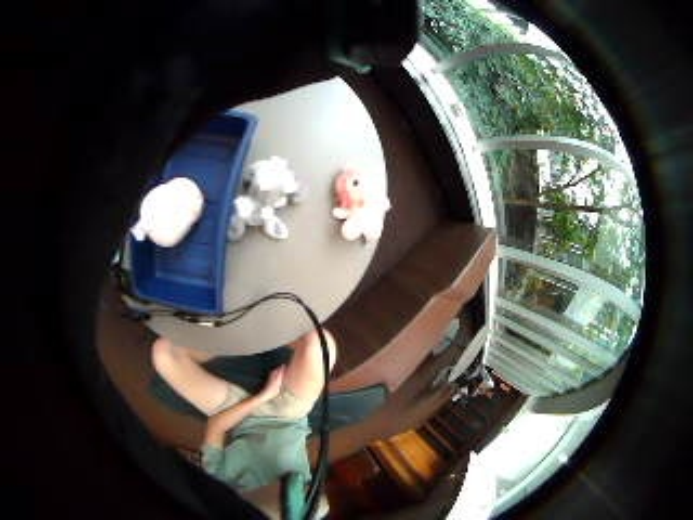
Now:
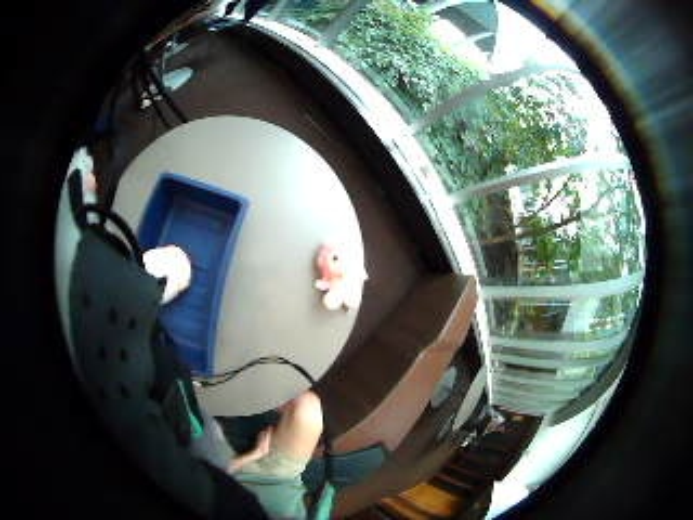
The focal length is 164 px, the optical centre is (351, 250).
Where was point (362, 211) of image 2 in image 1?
[384, 145]
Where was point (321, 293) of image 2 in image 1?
[339, 222]
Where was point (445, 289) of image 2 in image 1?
[463, 238]
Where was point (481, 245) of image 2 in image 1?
[504, 203]
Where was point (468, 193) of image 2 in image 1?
[498, 144]
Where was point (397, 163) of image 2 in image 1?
[427, 99]
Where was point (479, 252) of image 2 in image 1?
[502, 209]
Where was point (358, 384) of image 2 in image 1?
[368, 322]
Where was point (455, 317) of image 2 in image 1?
[471, 268]
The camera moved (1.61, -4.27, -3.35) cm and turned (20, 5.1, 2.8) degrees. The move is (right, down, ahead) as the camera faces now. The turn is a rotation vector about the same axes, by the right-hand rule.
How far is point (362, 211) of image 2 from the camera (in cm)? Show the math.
Same point in image 1: (384, 145)
Lens distortion: too large to triangulate
Depth by eye ~ 117.9 cm
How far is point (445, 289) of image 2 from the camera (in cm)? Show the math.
Same point in image 1: (463, 238)
Lens distortion: too large to triangulate
Depth by eye ~ 106.5 cm
